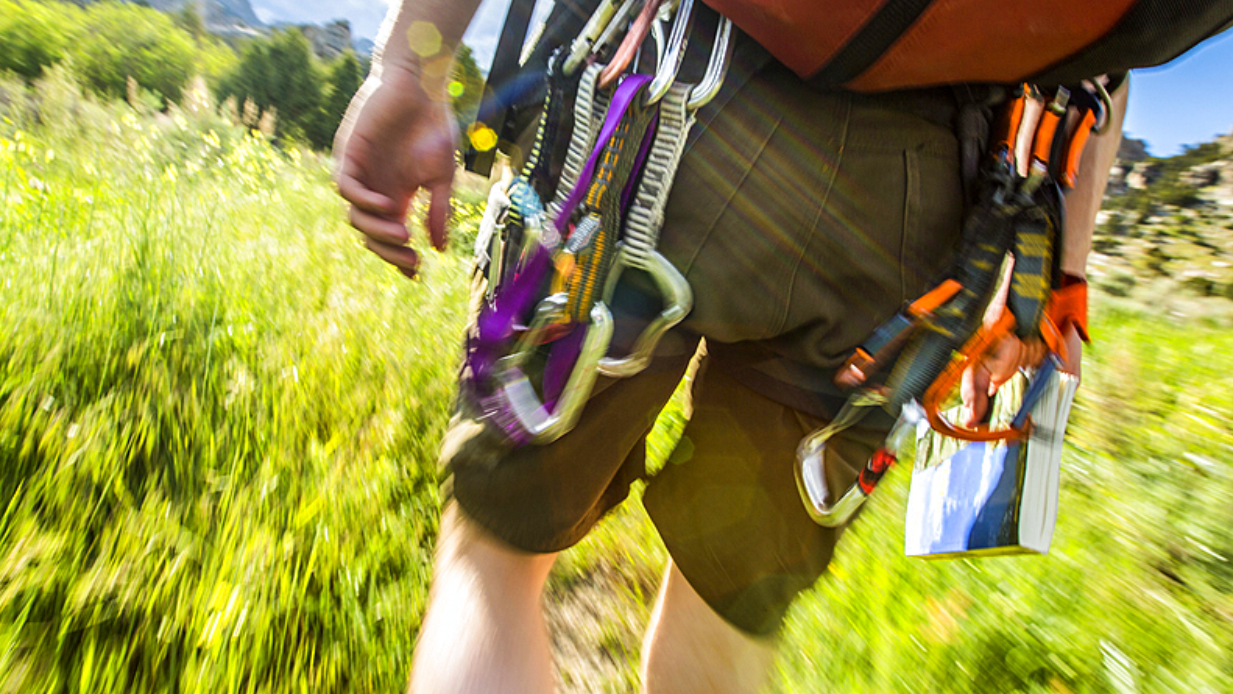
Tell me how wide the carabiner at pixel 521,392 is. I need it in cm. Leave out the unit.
5.2
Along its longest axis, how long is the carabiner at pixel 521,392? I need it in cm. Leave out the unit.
9.3
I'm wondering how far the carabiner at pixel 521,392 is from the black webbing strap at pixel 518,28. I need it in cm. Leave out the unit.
22.1
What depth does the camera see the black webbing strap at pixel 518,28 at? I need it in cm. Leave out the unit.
44.4
